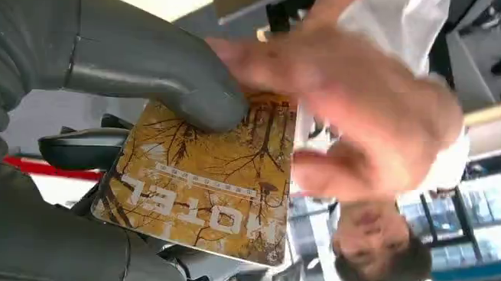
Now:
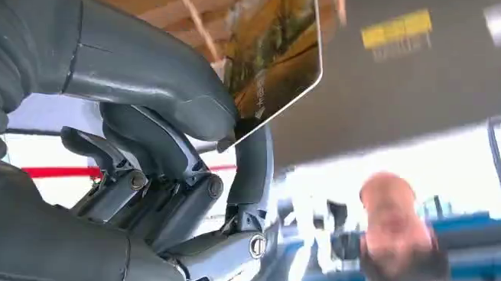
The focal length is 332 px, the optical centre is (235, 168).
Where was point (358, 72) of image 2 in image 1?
out of view
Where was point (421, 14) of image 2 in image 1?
out of view
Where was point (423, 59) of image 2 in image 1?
out of view
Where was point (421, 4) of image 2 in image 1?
out of view
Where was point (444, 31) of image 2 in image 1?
out of view
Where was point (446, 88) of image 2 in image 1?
out of view
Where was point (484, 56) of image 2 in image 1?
out of view
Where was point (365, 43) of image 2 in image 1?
out of view
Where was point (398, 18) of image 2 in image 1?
out of view
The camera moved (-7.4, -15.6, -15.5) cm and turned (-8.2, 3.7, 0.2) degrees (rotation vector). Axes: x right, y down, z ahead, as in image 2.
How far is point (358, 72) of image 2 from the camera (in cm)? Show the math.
In image 1: out of view, so can't triangulate
Estimated depth ≈ 38.5 cm
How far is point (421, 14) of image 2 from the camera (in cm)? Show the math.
In image 1: out of view, so can't triangulate
Estimated depth ≈ 37.7 cm
